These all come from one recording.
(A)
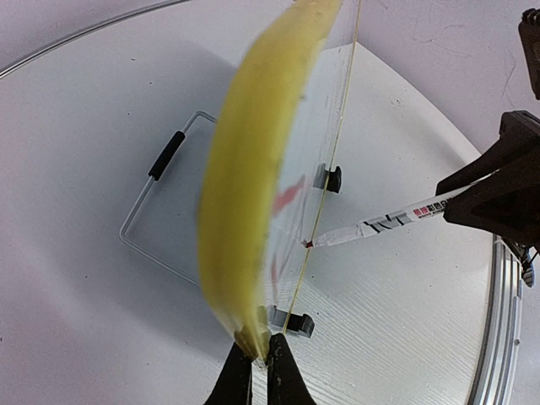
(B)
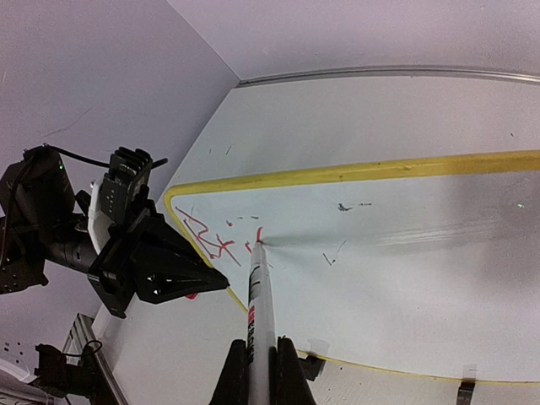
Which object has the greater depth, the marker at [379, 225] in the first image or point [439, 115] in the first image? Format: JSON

{"estimate": "point [439, 115] in the first image"}

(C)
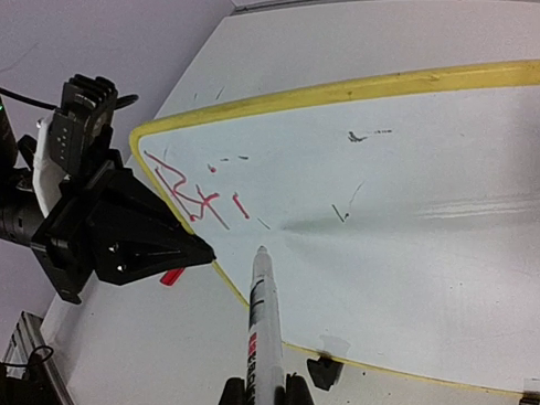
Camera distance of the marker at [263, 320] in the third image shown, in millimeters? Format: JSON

{"estimate_mm": 119}

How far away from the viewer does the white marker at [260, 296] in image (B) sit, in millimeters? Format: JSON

{"estimate_mm": 120}

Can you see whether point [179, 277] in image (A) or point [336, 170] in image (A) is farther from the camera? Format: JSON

{"estimate": "point [336, 170] in image (A)"}

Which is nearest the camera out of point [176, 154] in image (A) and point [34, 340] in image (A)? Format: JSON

{"estimate": "point [34, 340] in image (A)"}

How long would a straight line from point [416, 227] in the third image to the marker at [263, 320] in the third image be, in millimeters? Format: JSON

{"estimate_mm": 66}

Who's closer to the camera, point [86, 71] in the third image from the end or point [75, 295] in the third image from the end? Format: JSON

{"estimate": "point [75, 295] in the third image from the end"}

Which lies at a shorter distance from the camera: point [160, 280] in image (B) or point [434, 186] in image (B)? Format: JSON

{"estimate": "point [434, 186] in image (B)"}

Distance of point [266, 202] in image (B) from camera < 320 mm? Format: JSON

{"estimate": true}

